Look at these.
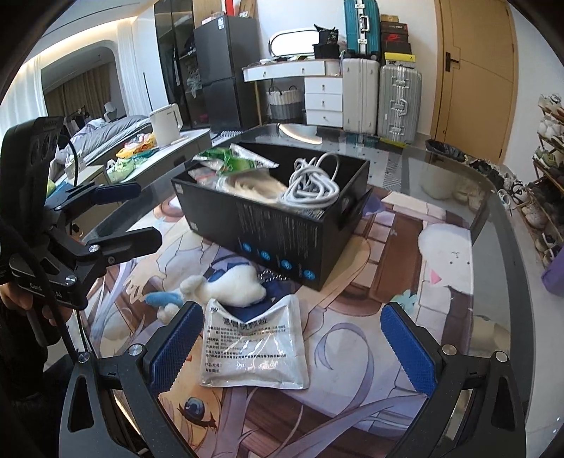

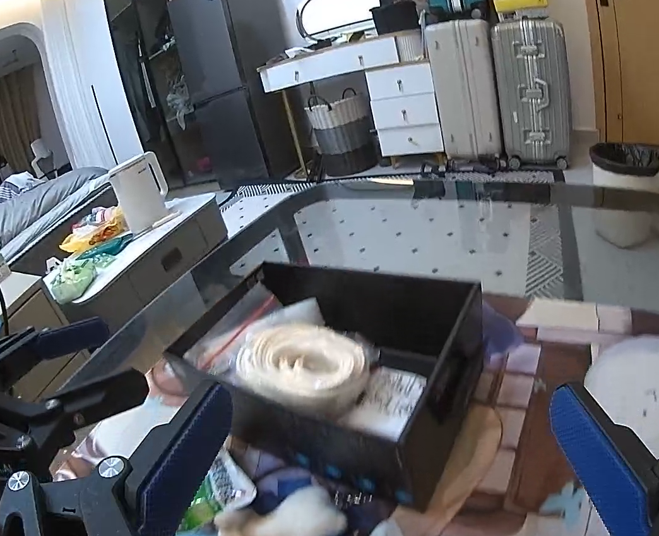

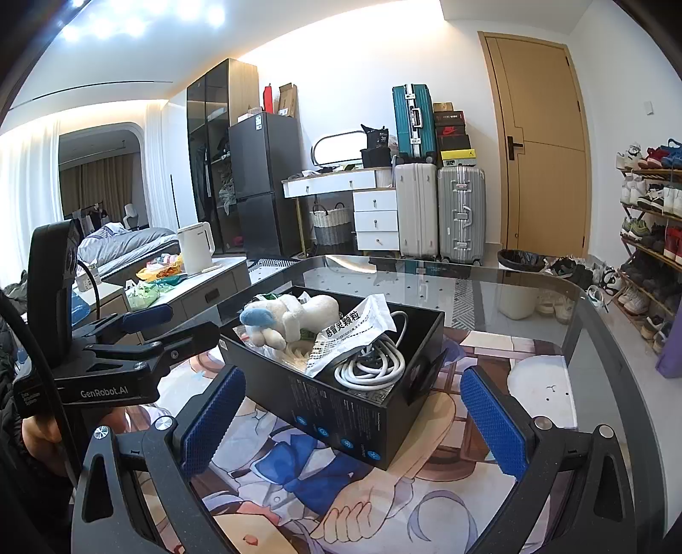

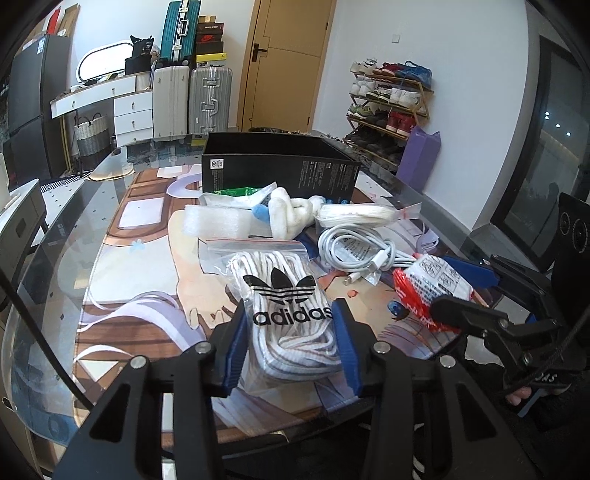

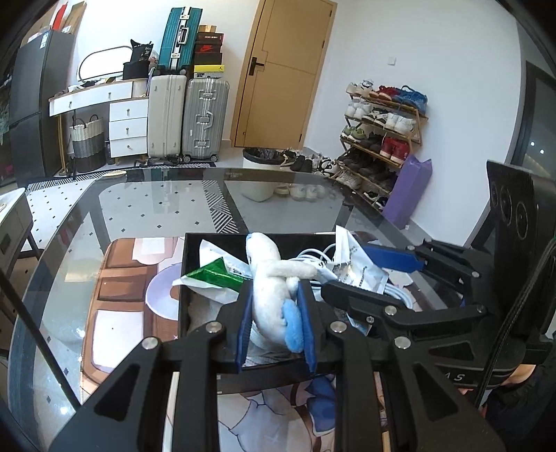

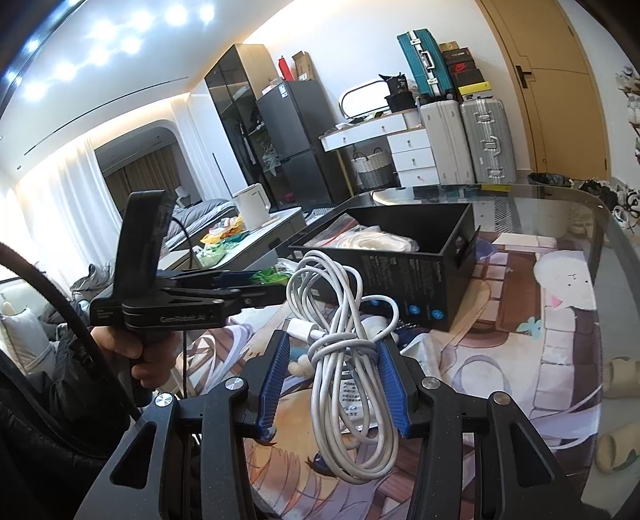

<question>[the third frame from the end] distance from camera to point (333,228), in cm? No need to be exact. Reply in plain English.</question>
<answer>Close to 18 cm.</answer>
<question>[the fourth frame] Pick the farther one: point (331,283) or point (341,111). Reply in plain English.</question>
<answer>That's point (341,111).</answer>
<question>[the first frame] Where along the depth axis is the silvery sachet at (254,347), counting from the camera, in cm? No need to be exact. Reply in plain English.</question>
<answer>Estimated at 14 cm.</answer>
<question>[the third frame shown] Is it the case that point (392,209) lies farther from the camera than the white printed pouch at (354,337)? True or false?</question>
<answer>True.</answer>
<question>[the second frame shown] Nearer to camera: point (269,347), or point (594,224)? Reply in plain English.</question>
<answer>Going with point (269,347).</answer>
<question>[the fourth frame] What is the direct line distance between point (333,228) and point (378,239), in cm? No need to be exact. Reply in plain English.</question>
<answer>The distance is about 5 cm.</answer>
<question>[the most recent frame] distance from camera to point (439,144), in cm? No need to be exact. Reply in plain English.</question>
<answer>It's 152 cm away.</answer>
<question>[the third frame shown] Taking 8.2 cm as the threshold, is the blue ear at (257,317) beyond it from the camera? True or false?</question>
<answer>True.</answer>
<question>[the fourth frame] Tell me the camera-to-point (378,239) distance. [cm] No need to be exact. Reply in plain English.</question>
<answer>The camera is 20 cm from point (378,239).</answer>
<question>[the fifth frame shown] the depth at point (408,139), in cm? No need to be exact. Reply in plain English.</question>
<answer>The camera is 113 cm from point (408,139).</answer>
